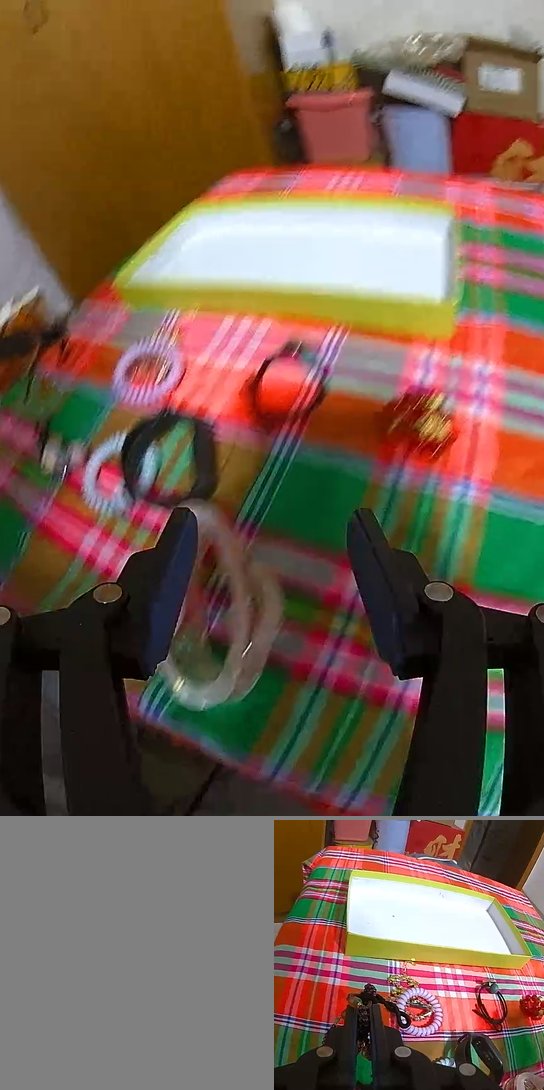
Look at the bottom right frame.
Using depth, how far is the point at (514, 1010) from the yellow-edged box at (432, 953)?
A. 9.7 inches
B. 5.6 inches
B

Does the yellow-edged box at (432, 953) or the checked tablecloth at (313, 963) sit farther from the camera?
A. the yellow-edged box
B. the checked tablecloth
A

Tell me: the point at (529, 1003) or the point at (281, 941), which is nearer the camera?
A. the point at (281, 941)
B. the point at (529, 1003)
A

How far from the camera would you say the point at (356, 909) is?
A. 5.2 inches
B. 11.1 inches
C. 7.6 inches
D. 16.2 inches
B

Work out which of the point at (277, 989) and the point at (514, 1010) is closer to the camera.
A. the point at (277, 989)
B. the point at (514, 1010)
A

